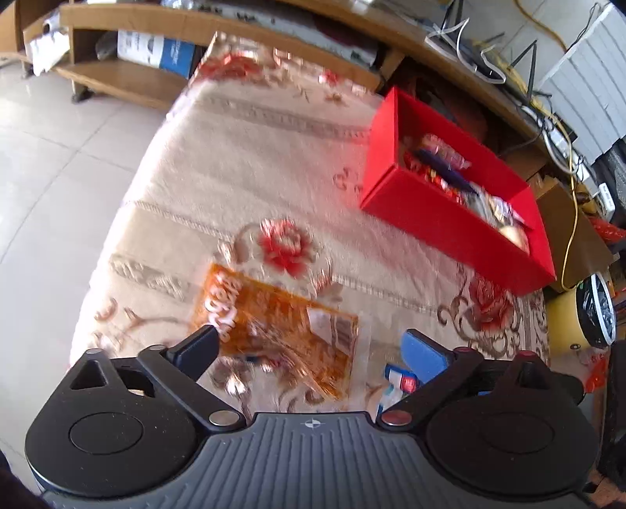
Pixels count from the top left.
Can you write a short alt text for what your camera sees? A gripper in front of a cloth-covered table holding an open box of assorted items and an orange packet.
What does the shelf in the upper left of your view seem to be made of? Wood, or something wood-like
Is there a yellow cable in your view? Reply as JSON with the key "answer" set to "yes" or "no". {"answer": "yes"}
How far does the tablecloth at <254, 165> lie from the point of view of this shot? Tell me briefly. Depth: 262 millimeters.
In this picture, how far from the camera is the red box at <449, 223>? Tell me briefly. 269 millimeters, roughly.
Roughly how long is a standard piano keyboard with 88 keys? About 1.2 metres
